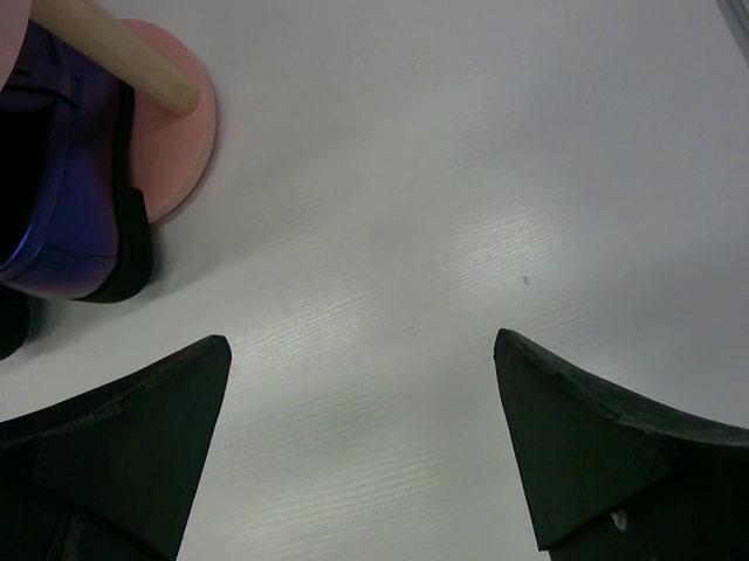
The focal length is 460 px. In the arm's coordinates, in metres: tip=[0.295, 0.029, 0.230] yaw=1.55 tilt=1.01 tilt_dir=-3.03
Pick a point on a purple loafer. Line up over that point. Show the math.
Purple loafer: pixel (74, 221)
Where the gripper would land: (427, 341)
Gap right in the picture ≈ -0.221 m
Gap up in the picture ≈ 0.080 m
Picture right, in the arm's axes = (cos(yaw), sin(yaw)) = (cos(1.55), sin(1.55)) = (0.021, 1.000)
Picture up, in the arm's axes = (-sin(yaw), cos(yaw)) = (-1.000, 0.021)
Move = gap right × picture right + gap up × picture up = -0.221 × (0.021, 1.000) + 0.080 × (-1.000, 0.021) = (-0.085, -0.219) m
Target = tip + move = (0.295, 0.029) + (-0.085, -0.219) = (0.210, -0.190) m
Length of the move = √((-0.085)² + (-0.219)²) = 0.235 m
Lined up before moving (within 0.02 m)? 0.235 ≥ 0.02, so no
